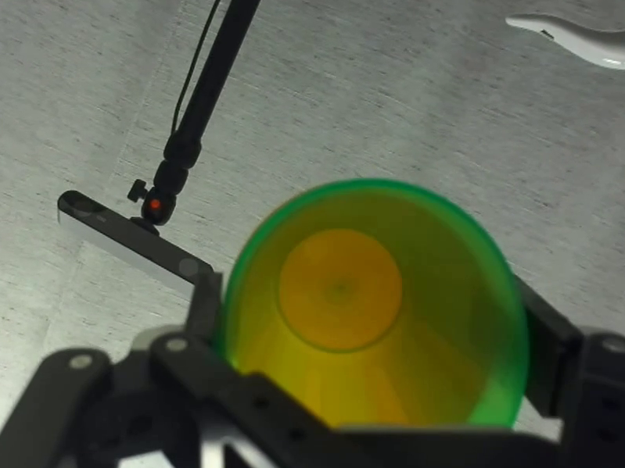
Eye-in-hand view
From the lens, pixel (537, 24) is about 30.4 cm away.
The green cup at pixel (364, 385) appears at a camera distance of 17.3 cm.
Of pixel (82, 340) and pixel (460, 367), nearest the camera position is pixel (460, 367).
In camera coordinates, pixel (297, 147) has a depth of 100.4 cm.
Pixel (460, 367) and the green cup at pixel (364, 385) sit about 2.8 cm from each other.
